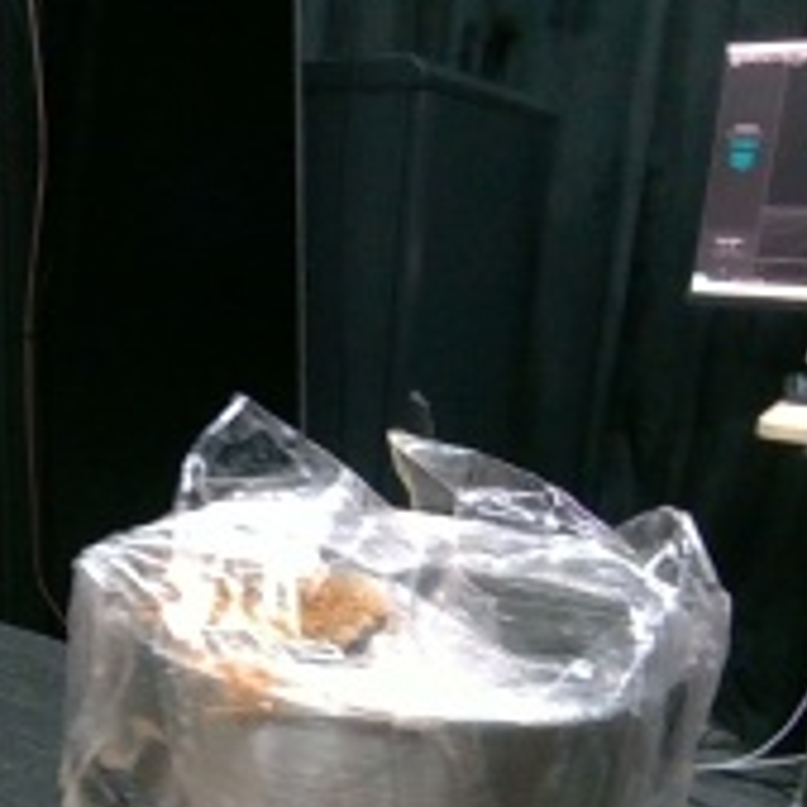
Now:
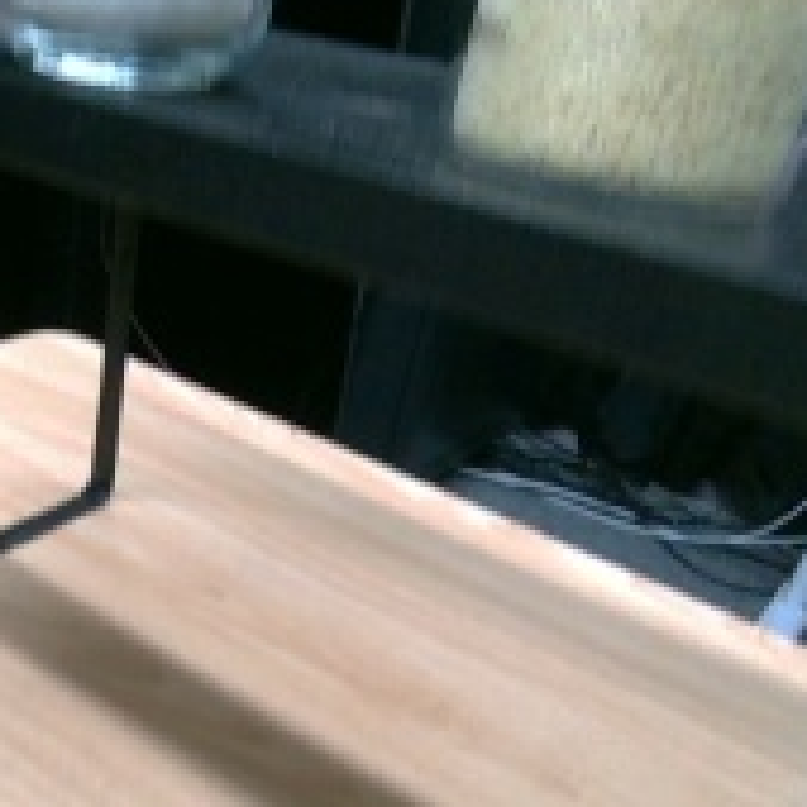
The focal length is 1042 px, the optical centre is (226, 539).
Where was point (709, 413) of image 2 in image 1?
hidden
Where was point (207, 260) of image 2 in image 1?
hidden
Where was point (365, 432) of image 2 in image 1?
hidden
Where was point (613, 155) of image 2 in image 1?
out of view
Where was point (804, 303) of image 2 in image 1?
out of view
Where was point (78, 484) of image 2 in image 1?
out of view
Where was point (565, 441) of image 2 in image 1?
hidden
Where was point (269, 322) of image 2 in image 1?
hidden
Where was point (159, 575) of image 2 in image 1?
out of view
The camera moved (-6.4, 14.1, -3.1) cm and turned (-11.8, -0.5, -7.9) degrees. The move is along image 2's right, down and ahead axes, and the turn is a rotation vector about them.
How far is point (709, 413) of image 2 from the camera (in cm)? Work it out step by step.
Match in image 1: hidden, so can't triangulate
Depth ≈ 196.8 cm
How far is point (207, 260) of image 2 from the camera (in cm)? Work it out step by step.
Match in image 1: hidden, so can't triangulate
Depth ≈ 153.0 cm
